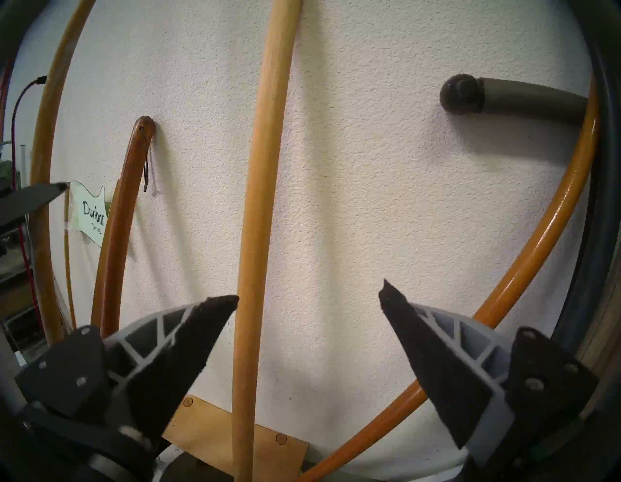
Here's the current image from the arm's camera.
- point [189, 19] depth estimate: 278 mm.
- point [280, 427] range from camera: 506 mm.
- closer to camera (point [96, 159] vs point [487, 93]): Point [487, 93].
